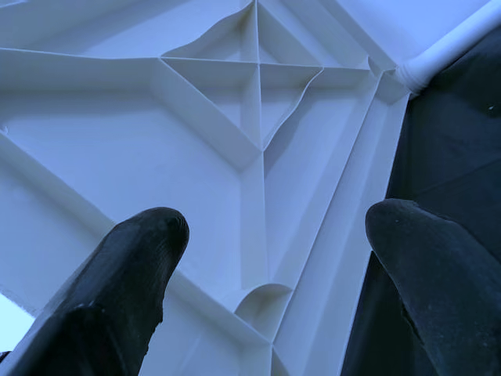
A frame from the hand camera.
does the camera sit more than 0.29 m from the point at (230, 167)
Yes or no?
no
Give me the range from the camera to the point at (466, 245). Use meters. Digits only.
0.07
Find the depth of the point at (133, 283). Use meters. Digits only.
0.07
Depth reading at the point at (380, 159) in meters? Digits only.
0.36
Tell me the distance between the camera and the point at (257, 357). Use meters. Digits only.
0.15
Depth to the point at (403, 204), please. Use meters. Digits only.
0.09
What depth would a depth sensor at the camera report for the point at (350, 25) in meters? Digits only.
0.45
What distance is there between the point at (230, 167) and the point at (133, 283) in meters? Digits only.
0.16
